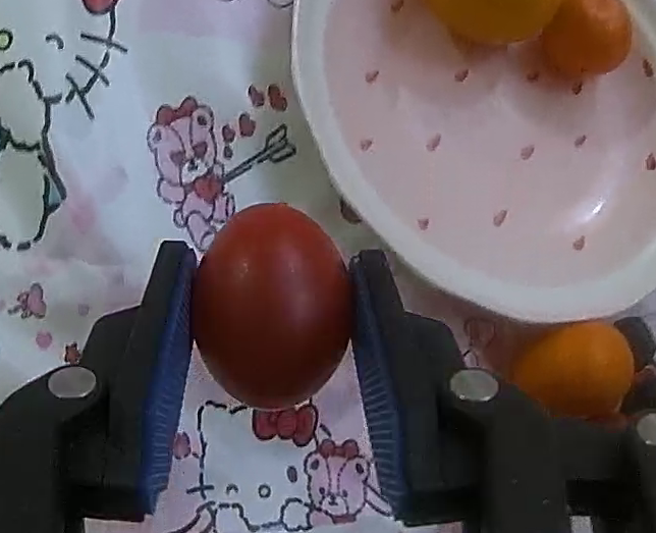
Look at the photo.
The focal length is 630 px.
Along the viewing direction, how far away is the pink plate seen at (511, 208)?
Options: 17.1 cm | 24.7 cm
24.7 cm
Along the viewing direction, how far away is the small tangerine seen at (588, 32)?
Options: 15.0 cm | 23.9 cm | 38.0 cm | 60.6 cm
23.9 cm
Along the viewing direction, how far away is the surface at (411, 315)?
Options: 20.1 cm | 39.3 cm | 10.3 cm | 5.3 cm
10.3 cm
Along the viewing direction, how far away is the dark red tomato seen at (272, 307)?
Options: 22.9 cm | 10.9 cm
10.9 cm
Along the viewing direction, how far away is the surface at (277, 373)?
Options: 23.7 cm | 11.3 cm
11.3 cm
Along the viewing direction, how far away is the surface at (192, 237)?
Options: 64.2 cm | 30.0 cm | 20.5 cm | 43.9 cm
20.5 cm
